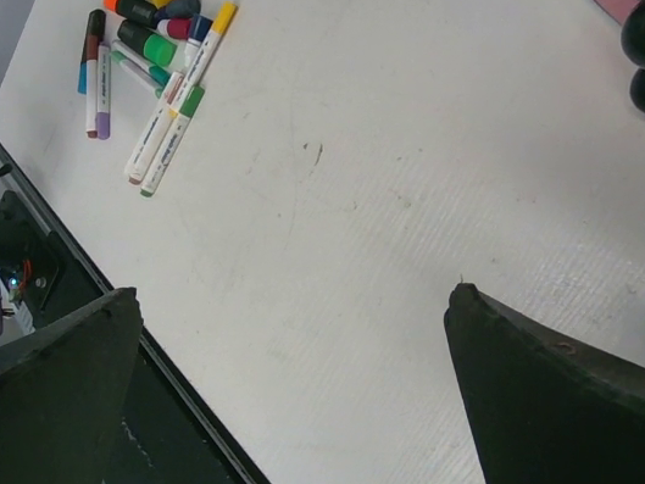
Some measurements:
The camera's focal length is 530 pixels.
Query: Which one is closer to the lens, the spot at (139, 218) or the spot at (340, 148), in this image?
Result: Of the spot at (340, 148) and the spot at (139, 218), the one nearer the lens is the spot at (340, 148).
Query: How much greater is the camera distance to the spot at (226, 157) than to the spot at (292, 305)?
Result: The depth of the spot at (226, 157) minus the depth of the spot at (292, 305) comes out to 6.3 centimetres.
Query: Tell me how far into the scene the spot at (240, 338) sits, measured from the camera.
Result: In this image, the depth of the spot at (240, 338) is roughly 43.9 centimetres.
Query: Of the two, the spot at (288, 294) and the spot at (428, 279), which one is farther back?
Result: Of the two, the spot at (288, 294) and the spot at (428, 279), the farther is the spot at (288, 294).
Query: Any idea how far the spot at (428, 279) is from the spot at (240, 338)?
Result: The segment joining the spot at (428, 279) and the spot at (240, 338) has a length of 17.2 centimetres.
